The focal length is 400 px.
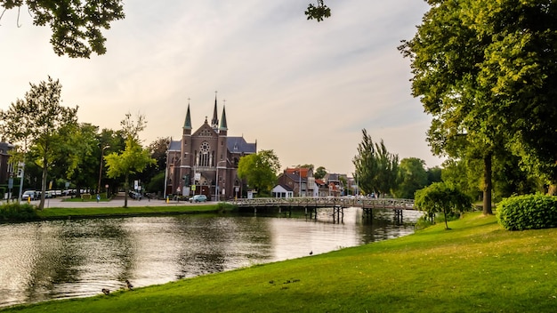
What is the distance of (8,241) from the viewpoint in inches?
1005

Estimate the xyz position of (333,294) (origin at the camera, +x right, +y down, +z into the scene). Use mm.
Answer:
(1232, 3115, 8953)

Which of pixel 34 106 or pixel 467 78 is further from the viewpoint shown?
pixel 34 106

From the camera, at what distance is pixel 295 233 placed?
3794cm

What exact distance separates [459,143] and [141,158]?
132ft

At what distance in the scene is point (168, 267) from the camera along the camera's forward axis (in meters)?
19.8

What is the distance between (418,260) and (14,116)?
134 feet

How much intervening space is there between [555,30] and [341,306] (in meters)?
13.9

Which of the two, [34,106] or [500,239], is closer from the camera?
[500,239]

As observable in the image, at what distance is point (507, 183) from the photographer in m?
37.6

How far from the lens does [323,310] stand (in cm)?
778

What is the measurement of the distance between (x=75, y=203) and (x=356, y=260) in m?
50.0

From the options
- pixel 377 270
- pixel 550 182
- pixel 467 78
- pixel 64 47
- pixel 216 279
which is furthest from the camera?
pixel 550 182

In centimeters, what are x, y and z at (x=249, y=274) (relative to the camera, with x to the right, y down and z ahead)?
(-104, 424, 1430)

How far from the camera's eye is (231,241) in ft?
98.7

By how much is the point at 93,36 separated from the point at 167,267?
14.8 metres

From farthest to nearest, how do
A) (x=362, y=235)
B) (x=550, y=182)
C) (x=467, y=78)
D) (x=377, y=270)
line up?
1. (x=362, y=235)
2. (x=550, y=182)
3. (x=467, y=78)
4. (x=377, y=270)

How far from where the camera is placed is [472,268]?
33.8 ft

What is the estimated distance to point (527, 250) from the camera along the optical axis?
1226cm

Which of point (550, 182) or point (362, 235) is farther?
point (362, 235)

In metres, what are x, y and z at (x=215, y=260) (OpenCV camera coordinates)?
(-3.47, 5.73, 22.00)

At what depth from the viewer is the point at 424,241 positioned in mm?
20094

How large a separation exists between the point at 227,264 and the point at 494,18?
53.8 feet
